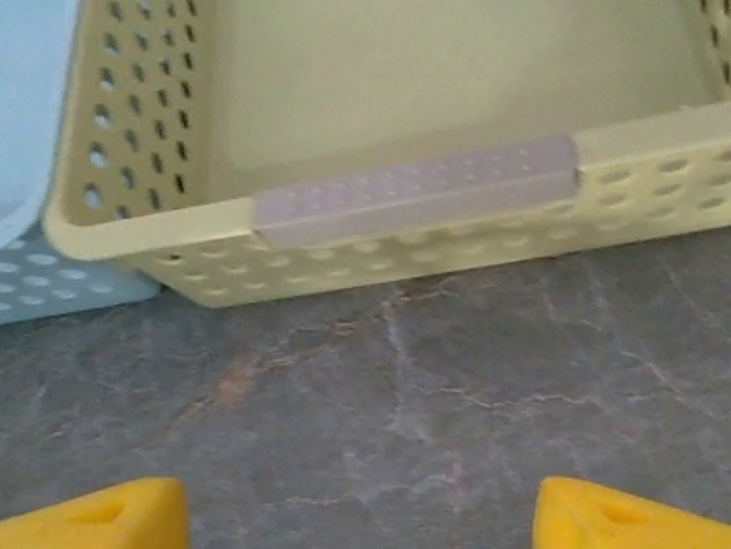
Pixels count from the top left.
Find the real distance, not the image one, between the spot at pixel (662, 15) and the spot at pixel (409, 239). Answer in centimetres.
About 14.0 centimetres, straight-line.

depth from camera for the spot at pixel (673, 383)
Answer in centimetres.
It's about 22.0 centimetres away.

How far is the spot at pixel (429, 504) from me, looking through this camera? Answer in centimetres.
The spot at pixel (429, 504) sits about 22.6 centimetres away.

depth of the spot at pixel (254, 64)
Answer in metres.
0.306 metres from the camera.

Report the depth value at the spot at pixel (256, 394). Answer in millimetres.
Roughly 254 millimetres.

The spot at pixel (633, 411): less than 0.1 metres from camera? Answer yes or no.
No.

